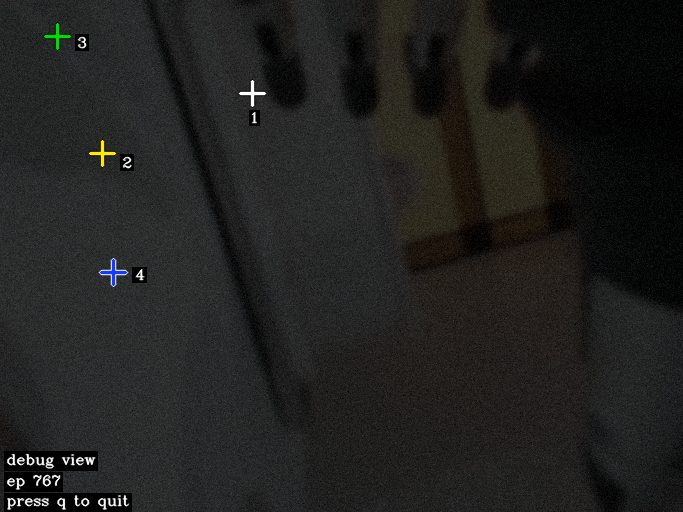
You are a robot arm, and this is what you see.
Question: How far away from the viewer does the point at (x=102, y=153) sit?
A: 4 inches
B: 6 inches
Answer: B

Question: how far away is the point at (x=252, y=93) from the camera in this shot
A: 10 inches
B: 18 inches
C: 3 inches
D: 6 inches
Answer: A

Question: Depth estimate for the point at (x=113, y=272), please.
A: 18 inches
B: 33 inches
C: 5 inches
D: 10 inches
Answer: C

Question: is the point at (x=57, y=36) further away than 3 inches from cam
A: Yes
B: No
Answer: A

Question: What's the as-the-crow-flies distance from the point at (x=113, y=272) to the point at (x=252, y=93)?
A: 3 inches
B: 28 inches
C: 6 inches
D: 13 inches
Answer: C

